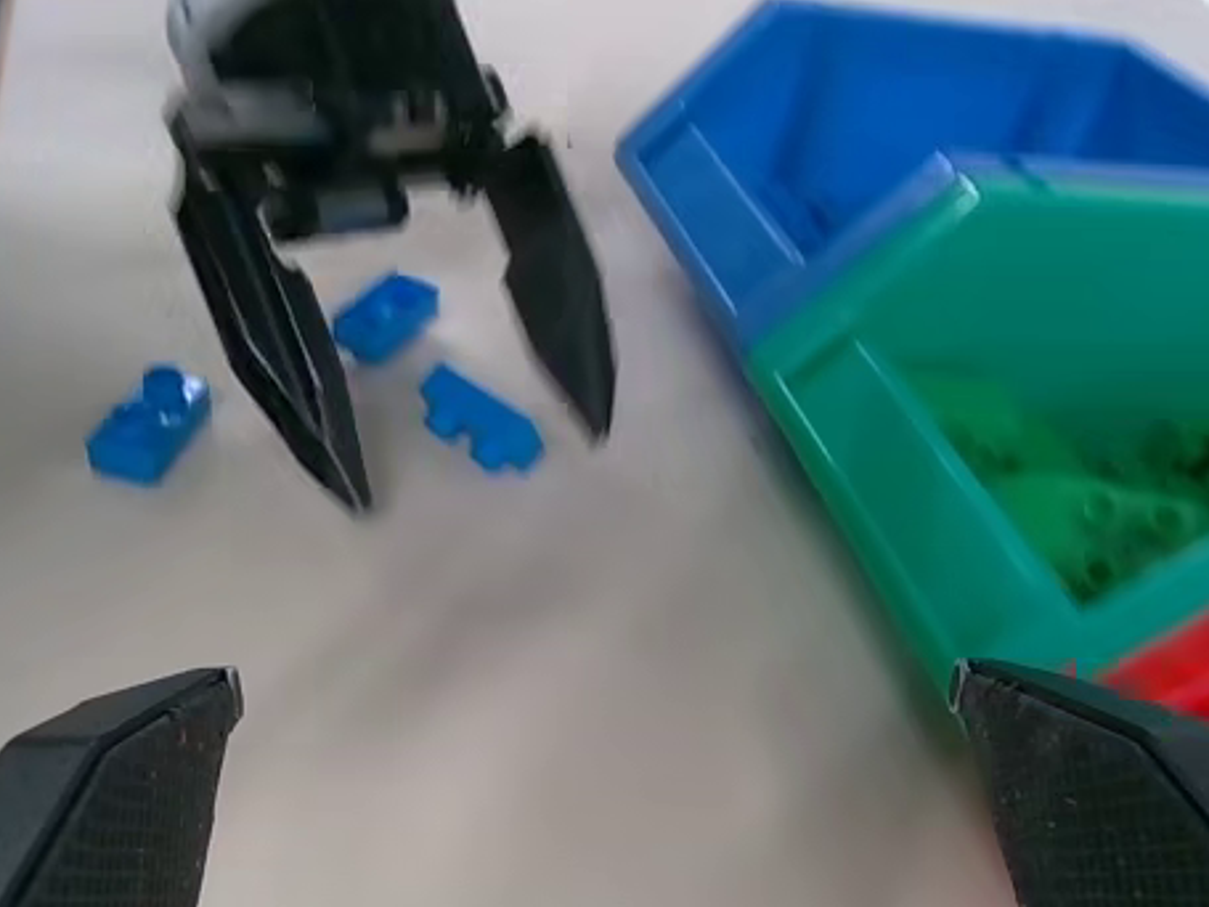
> Test: the small blue brick at pixel (152, 428) width greater than 0.6 centimeters?
Yes.
> Camera distance of the small blue brick at pixel (152, 428)? Use centimeters. Round it. Tell me briefly.
About 23 centimeters.
> Guess the length of the small blue brick at pixel (152, 428). Use centimeters. Round it. Tell me briefly.
3 centimeters end to end.
